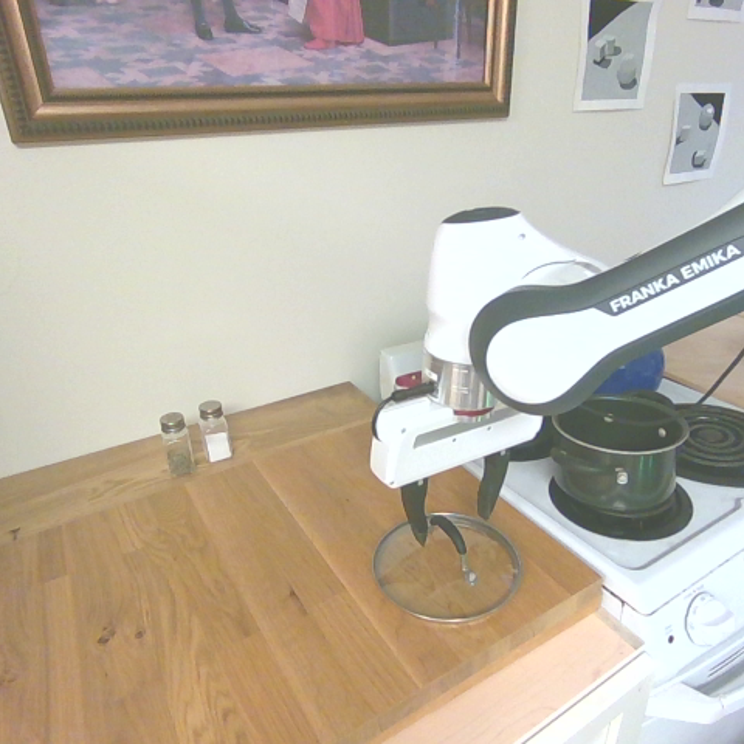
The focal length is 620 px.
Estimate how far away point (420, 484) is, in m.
0.620
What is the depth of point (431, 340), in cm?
57.6
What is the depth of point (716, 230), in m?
0.378
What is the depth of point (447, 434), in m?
0.606
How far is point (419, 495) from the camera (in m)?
0.625
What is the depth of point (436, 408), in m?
0.584
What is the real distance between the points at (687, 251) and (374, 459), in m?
0.332
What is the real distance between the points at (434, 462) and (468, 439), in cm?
4.3
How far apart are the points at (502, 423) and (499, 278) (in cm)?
17.7
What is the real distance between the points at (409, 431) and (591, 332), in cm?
21.3
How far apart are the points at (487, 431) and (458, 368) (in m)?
0.103
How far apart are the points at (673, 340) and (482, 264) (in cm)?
17.2
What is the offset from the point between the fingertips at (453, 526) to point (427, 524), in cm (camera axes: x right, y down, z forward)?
-3.1, -1.2, -4.1
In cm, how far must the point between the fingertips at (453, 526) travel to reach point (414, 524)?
5.6
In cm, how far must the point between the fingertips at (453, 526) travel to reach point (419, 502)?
8.3
